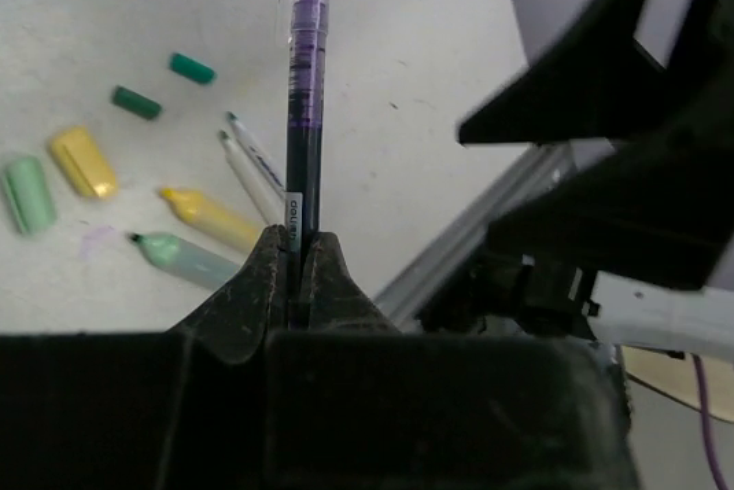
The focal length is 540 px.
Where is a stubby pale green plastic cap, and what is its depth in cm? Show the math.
Location: (22, 177)
Edges: (16, 159), (40, 231)
Span in the image = sqrt((40 - 16)**2 + (231 - 159)**2) = 76 px
Physical span ~ 4.3 cm
Distance from the camera = focal length * physical span / span in the image = 540 * 4.3 / 76 = 30.6 cm
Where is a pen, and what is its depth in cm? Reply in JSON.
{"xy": [259, 157], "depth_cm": 41.9}
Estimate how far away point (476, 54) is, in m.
0.635
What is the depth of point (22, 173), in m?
0.303
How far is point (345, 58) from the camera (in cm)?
49.0
